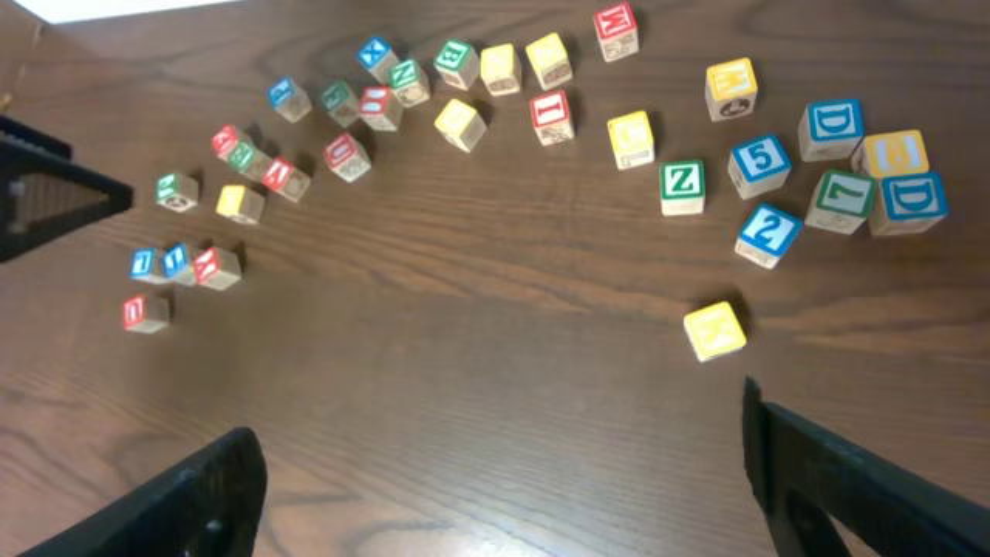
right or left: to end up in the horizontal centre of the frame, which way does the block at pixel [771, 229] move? left
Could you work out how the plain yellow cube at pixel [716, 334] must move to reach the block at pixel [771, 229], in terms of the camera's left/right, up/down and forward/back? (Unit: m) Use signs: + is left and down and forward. (-0.039, -0.070, +0.006)
